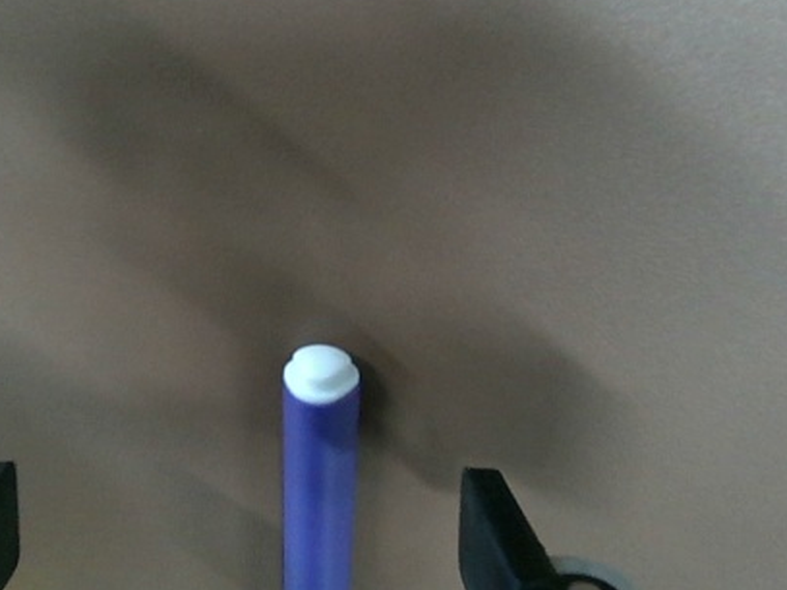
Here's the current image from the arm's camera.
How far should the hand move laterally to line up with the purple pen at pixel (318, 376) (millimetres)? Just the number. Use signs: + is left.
-16
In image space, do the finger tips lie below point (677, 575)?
no
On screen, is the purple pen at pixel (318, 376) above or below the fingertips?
above
